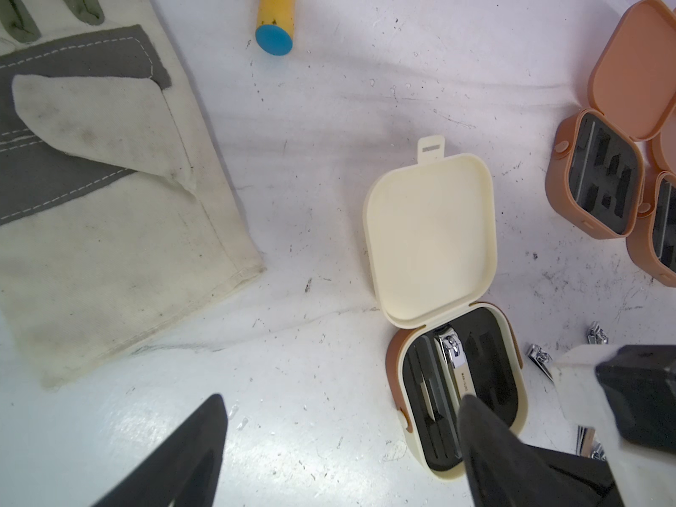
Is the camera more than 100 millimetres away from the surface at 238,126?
Yes.
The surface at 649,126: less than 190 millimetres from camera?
No.
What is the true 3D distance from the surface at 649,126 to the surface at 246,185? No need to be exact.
~429 millimetres.
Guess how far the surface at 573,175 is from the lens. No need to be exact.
~274 millimetres.
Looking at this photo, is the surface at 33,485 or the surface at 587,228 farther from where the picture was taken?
The surface at 587,228.
